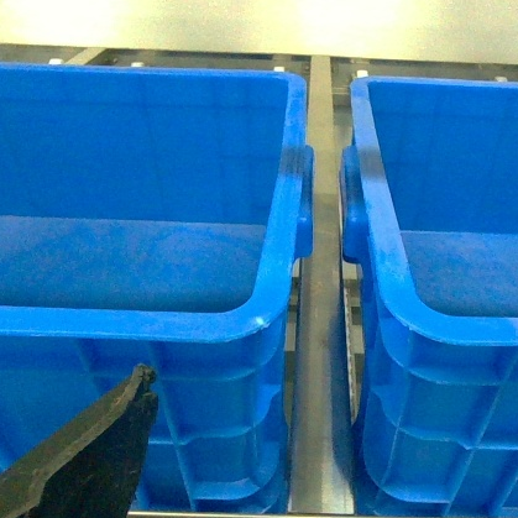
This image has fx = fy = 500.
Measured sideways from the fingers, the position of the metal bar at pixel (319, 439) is 0.8 centimetres left.
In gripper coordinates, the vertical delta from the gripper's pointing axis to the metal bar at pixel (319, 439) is 17.4 centimetres down.
